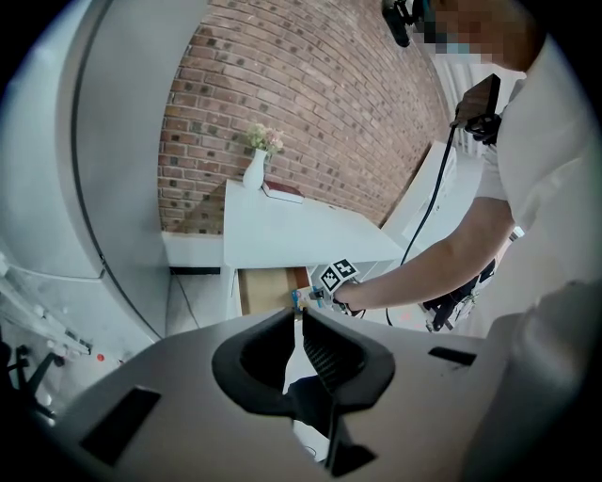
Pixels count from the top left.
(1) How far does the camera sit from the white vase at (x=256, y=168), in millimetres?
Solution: 686
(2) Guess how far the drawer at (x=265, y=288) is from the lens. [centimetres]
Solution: 58.1
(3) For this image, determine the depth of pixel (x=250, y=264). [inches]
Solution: 13.7
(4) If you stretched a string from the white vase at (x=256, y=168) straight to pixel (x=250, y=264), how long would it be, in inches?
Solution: 22.1
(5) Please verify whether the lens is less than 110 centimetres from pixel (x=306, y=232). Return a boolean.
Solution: true
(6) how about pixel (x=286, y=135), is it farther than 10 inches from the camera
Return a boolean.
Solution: true
